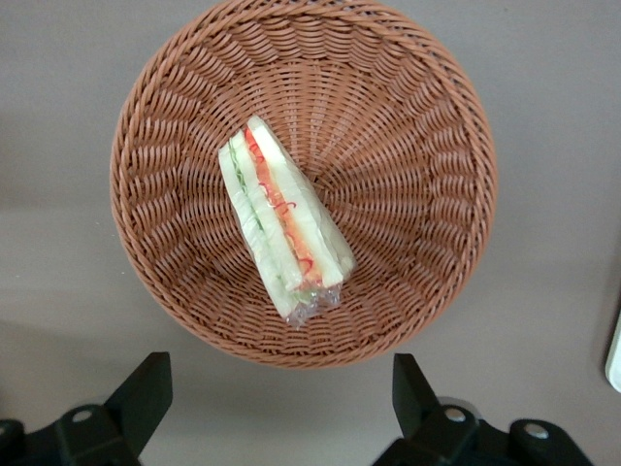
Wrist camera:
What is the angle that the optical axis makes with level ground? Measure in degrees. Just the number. 72
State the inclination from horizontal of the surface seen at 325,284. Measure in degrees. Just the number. 18
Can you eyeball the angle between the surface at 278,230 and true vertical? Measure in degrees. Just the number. 45
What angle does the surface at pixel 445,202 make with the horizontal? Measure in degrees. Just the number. 66
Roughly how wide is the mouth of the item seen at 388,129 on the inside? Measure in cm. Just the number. 27.4
